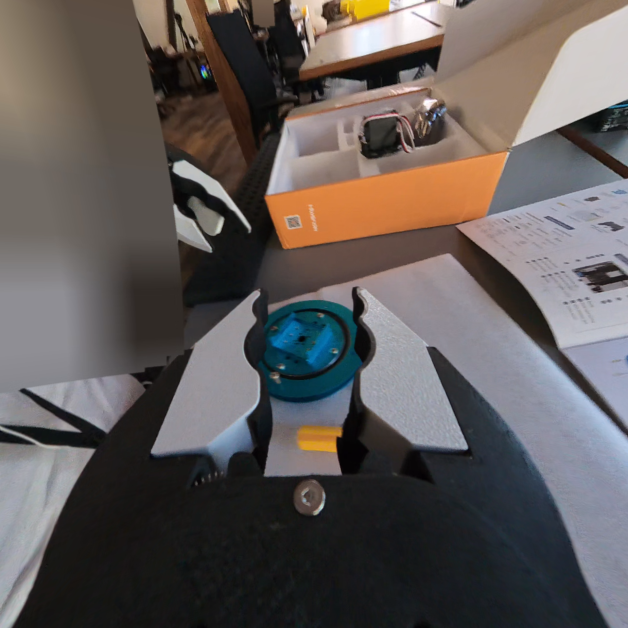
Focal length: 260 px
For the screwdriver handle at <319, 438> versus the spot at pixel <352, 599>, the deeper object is the screwdriver handle at <319, 438>.
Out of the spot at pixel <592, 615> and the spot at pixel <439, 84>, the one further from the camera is the spot at pixel <439, 84>.
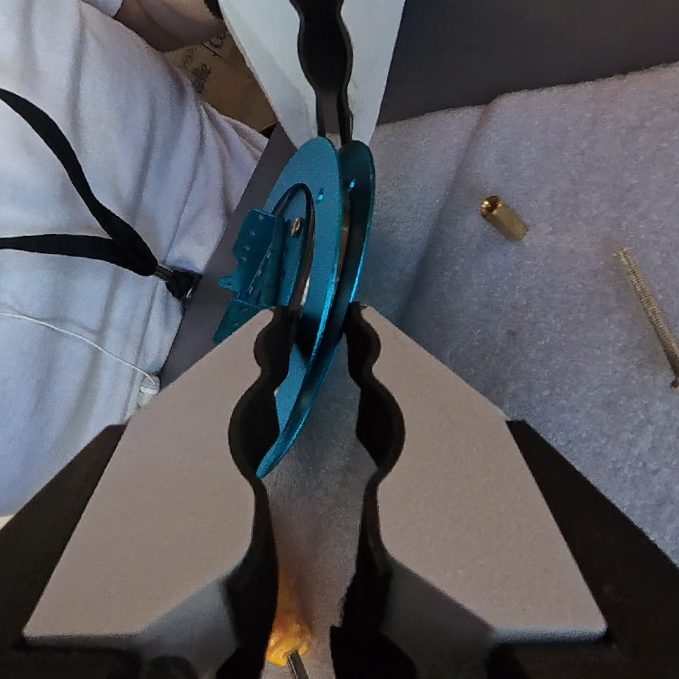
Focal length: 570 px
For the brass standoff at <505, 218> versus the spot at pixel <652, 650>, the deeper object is the brass standoff at <505, 218>.
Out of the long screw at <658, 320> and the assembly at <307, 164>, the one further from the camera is the assembly.
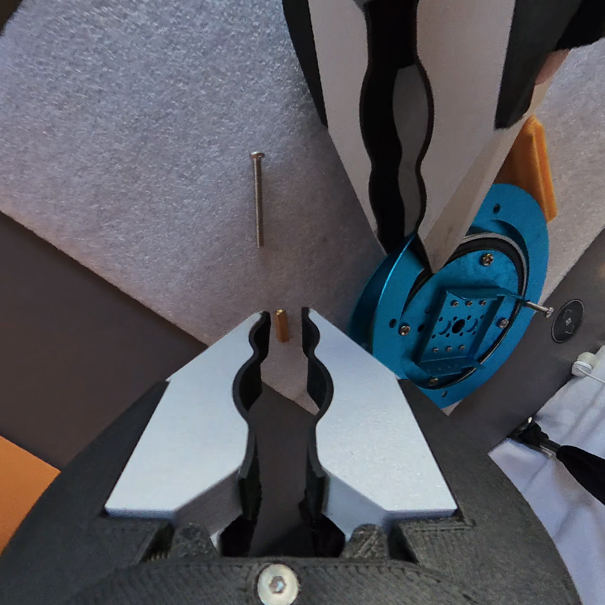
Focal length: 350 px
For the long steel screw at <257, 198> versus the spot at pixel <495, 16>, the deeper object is the long steel screw at <257, 198>.
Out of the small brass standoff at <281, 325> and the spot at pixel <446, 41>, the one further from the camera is the small brass standoff at <281, 325>.
